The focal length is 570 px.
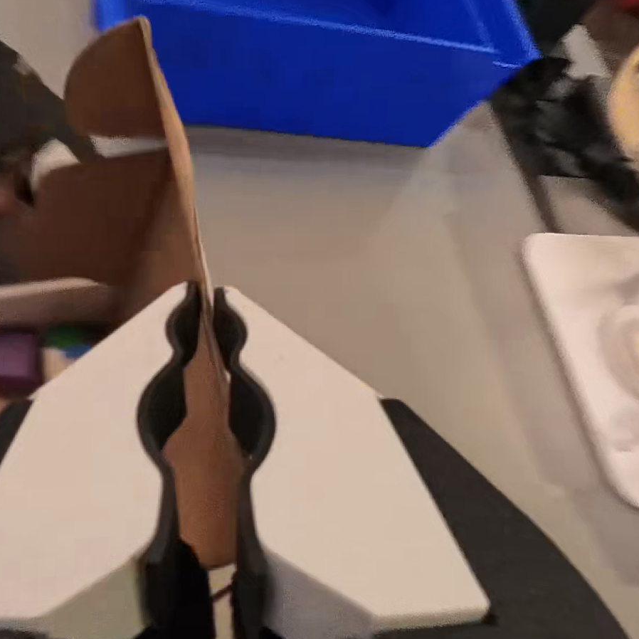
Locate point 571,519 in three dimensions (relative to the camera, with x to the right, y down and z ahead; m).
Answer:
(0.158, 0.133, 0.407)

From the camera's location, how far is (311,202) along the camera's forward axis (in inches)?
17.36

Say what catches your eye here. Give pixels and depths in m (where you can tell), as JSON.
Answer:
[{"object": "purple cube", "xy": [10, 358], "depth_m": 0.267}, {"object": "lid", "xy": [166, 147]}]

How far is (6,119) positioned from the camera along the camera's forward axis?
0.786 ft

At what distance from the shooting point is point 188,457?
16.7cm

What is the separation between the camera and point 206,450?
0.512 feet

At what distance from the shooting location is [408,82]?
1.437 feet

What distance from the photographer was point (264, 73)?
0.39 m

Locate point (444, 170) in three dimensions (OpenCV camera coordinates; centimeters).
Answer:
(9.6, -12.3, 51.9)

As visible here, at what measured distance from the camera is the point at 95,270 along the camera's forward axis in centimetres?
26.8

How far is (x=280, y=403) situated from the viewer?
0.310ft
